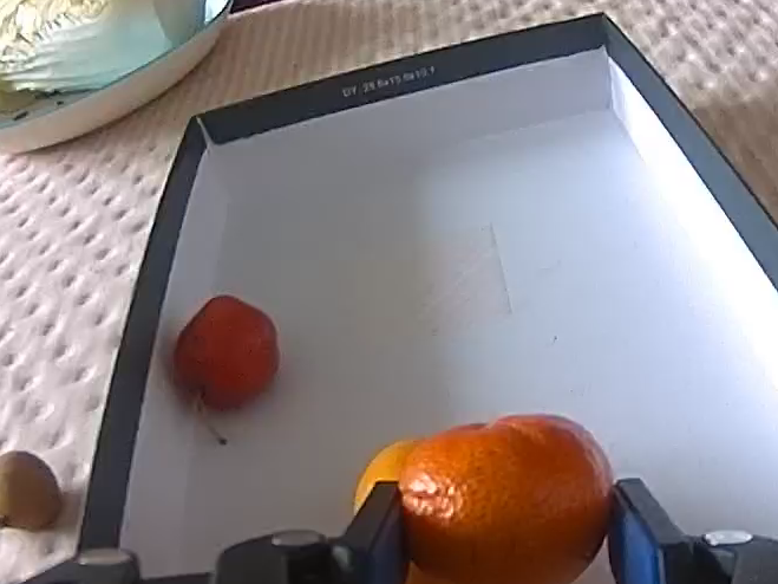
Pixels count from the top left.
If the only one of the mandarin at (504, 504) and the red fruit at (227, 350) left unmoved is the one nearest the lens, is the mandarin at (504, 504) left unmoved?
yes
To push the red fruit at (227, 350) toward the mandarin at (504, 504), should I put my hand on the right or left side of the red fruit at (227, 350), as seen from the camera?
left
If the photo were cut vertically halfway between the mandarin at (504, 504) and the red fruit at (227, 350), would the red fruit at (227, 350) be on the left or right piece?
left
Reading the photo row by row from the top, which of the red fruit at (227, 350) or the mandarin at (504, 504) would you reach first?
the red fruit
